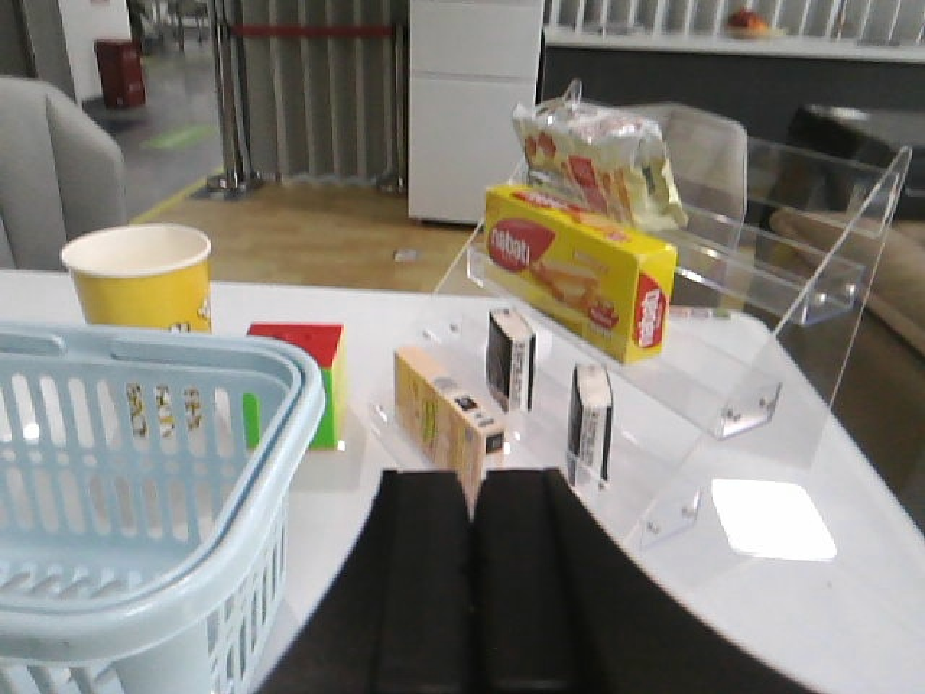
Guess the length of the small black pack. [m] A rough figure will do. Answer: approximately 0.08 m
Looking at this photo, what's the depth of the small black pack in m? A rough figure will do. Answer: approximately 0.56 m
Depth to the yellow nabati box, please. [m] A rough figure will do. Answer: approximately 0.54 m
